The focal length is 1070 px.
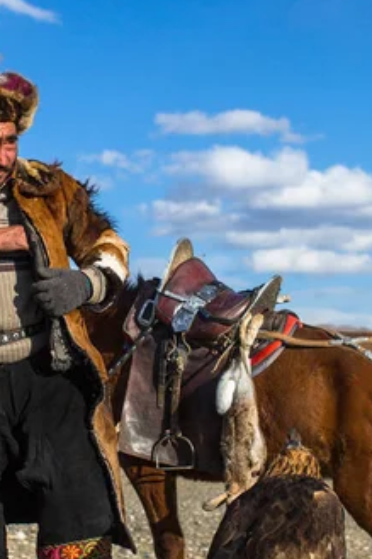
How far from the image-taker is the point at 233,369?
16.1 feet

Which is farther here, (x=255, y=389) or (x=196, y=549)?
(x=196, y=549)

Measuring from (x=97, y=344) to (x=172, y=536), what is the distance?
3.50ft

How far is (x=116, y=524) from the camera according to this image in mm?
3987

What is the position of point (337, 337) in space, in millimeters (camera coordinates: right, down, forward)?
(733, 281, 5202)

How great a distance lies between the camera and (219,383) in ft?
15.9

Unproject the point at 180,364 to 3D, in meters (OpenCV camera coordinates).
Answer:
(-0.02, 0.40, 5.03)

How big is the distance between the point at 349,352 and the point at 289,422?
445mm

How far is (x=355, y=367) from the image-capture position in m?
5.04

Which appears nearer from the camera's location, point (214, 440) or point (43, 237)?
point (43, 237)

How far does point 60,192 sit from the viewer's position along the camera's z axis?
4.11 m

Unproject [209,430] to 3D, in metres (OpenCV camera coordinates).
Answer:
(0.11, 0.71, 4.97)

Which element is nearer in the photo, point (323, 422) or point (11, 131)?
point (11, 131)

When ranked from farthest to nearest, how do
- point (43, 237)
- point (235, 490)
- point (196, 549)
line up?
point (196, 549), point (235, 490), point (43, 237)

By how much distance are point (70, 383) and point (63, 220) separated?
0.63 metres

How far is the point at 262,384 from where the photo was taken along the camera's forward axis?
200 inches

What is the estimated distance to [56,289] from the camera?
12.2 feet

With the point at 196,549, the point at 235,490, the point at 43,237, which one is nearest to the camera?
the point at 43,237

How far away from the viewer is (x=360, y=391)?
4987 millimetres

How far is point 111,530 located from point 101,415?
1.43 feet

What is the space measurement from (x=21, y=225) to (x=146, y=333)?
141cm

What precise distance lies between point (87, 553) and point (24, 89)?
172cm

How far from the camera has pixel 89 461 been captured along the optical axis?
3.95m
